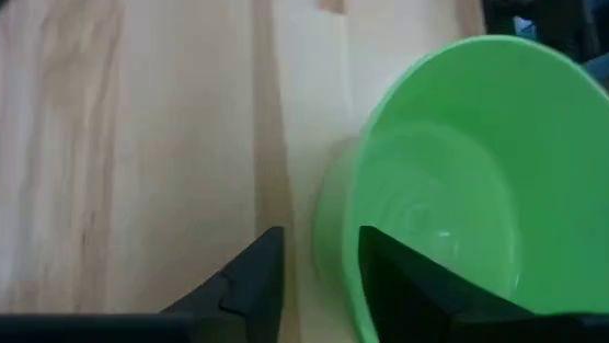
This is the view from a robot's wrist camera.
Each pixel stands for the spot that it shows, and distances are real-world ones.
The vector from the point at [368, 275] to the point at [549, 179] has a length of 9.1 centimeters.
From the viewpoint of this photo, the point at [118, 12] is 11.1 centimeters away.
Between the point at [96, 265] and the point at [589, 298], the greater distance from the camera belongs to the point at [589, 298].
